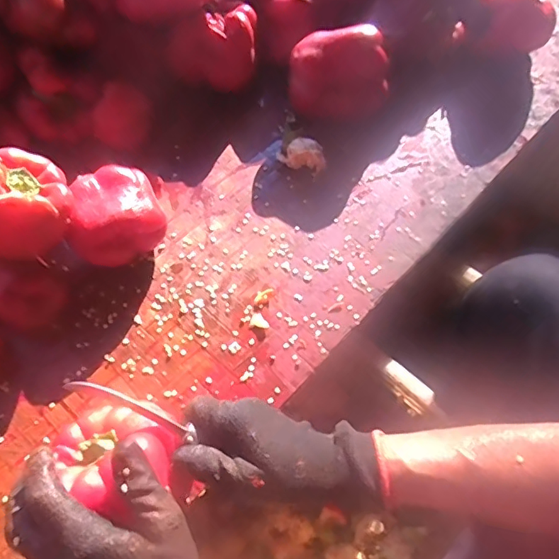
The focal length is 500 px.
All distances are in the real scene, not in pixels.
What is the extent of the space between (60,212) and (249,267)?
177 mm

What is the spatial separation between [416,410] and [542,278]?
7.34 inches

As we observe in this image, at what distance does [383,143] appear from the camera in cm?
58.0

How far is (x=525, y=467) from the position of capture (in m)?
0.313

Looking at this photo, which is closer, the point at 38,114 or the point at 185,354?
the point at 185,354

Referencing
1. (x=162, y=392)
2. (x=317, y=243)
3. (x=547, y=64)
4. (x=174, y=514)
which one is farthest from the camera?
(x=547, y=64)

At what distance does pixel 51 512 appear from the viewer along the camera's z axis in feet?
0.952

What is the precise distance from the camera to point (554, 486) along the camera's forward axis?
307mm

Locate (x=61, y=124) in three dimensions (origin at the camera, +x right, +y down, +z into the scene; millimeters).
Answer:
(-237, -168, 547)

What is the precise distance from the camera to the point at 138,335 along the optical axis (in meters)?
0.462

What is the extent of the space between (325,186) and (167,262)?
0.189 m

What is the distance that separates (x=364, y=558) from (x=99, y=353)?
0.344 m

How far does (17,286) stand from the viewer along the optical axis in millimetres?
432

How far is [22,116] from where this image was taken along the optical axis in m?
0.528

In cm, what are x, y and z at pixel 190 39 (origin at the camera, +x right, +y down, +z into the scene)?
(-9.7, -26.1, 54.8)

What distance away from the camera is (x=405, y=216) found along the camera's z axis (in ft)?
1.734

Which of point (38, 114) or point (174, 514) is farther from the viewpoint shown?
point (38, 114)

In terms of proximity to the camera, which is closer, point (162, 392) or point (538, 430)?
point (538, 430)

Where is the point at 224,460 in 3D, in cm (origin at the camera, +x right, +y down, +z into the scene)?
(-3.6, 12.0, 33.3)

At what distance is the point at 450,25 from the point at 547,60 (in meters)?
0.146

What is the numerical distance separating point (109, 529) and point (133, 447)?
46mm

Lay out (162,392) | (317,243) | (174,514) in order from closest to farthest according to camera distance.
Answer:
(174,514) < (162,392) < (317,243)

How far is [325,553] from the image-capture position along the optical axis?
542mm
